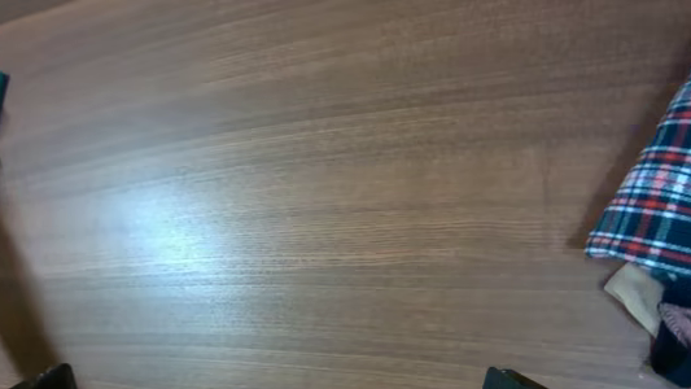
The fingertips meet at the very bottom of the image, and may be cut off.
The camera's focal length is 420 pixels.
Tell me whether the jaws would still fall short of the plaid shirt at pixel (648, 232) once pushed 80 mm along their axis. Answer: yes
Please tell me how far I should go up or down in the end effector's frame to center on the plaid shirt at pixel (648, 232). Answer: 55 mm down
